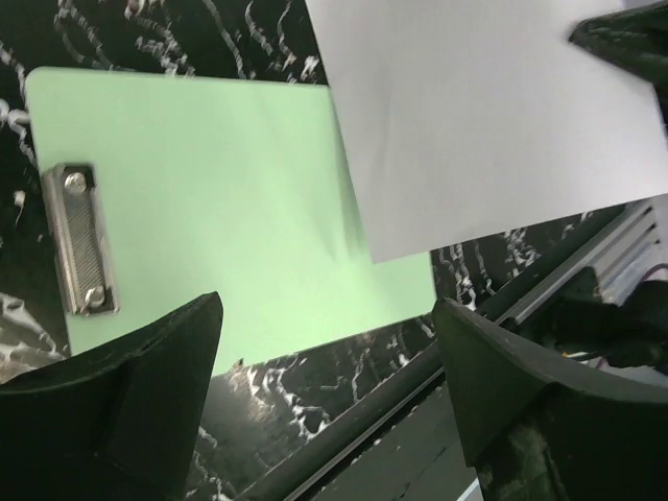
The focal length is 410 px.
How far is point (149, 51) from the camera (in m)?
0.281
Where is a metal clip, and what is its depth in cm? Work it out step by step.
Position in the image: (68, 183)
Endpoints: (65, 164), (93, 315)
Size in pixels = sqrt((93 - 65)^2 + (315 - 164)^2) = 154 px
Real size ≈ 9.6 cm
Distance = focal length * real size / size in pixels = 410 * 9.6 / 154 = 25.6 cm
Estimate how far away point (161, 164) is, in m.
0.284
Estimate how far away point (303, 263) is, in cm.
33.8
